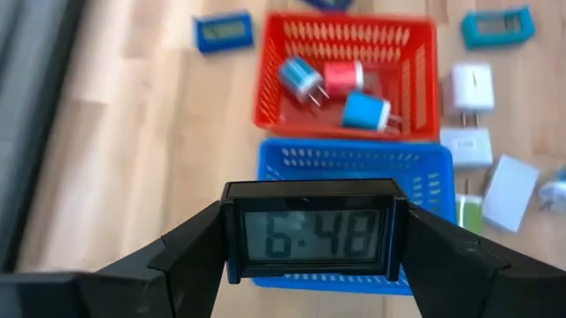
How much length does the small black digital clock at pixel (309,226) have, in centimetres? Digits only. 5.8
open gripper how much for the small black digital clock at pixel (309,226), in centimetres? Digits only. 3.2
Work out which of the white plug adapter at pixel (466,141) and the small black digital clock at pixel (309,226) is closer to the camera. small black digital clock
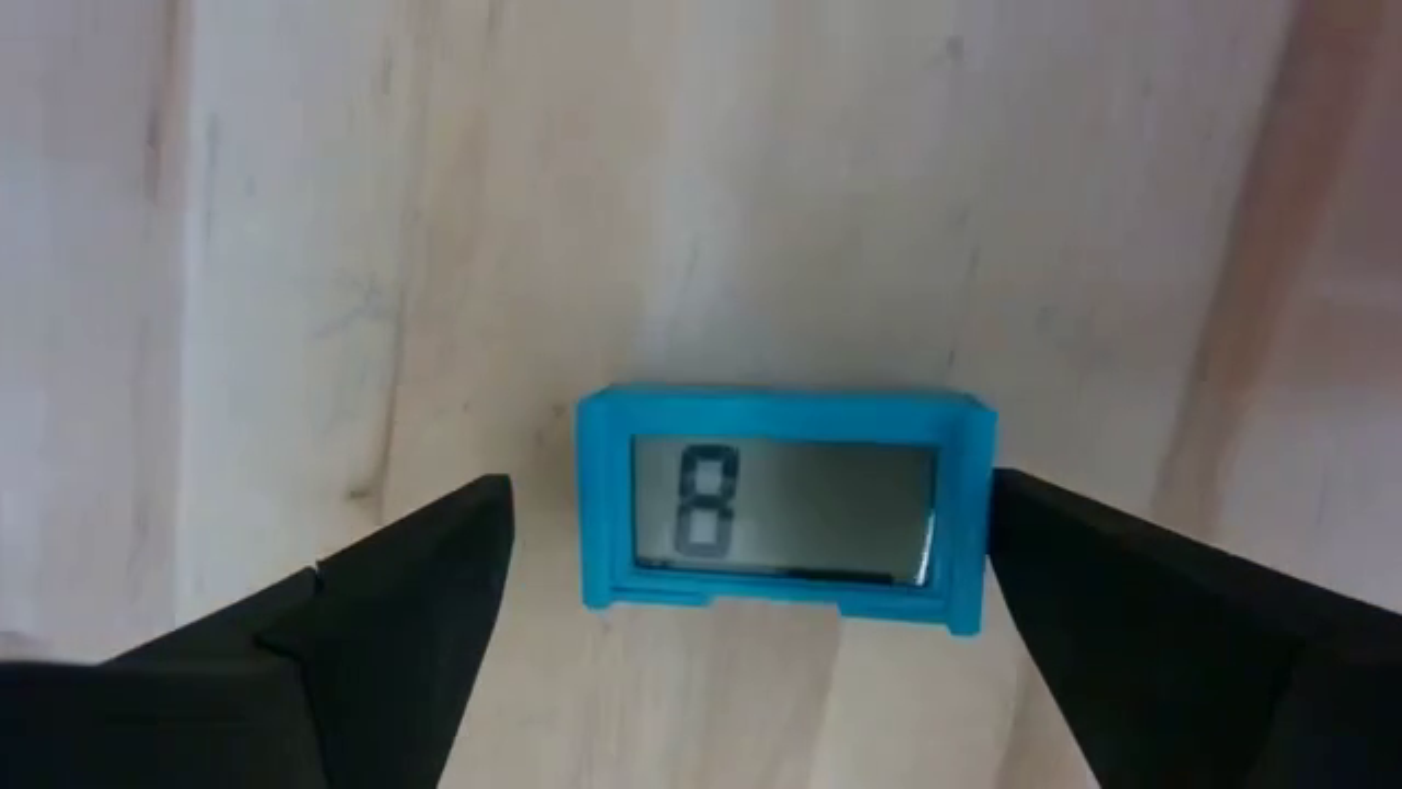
How much length does the grey display have, in centimetres? Digits only. 4.8
open gripper how much for the grey display, in centimetres? Digits only. 2.2
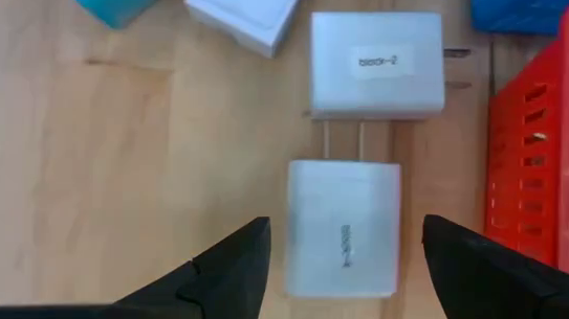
open gripper how much for the white charger block at pixel (378,78), in centimetres? Digits only. 4.7
